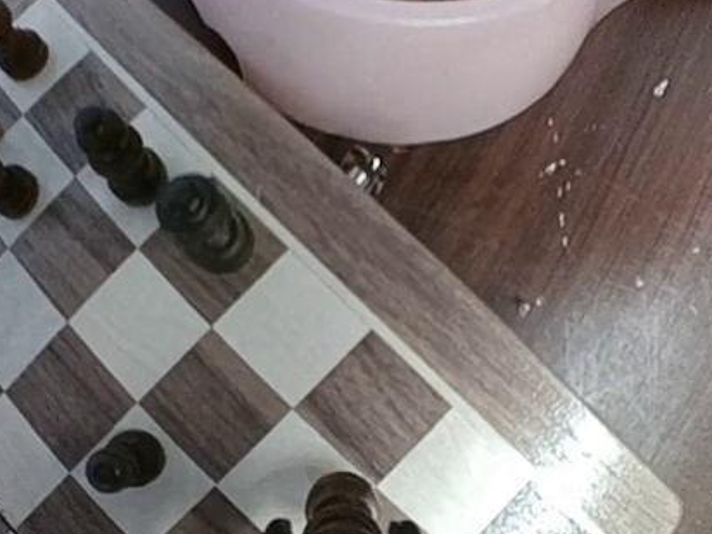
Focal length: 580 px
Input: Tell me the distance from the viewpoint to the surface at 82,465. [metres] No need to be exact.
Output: Looks like 0.14m.
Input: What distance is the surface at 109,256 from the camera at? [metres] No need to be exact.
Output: The camera is 0.15m from the surface at 109,256.
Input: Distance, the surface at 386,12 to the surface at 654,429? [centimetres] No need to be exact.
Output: 16cm or so.
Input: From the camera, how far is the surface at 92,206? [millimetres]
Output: Around 155mm.
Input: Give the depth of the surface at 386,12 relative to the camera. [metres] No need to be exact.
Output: That's 0.14m.
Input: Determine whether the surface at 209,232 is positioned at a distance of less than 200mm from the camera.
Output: yes
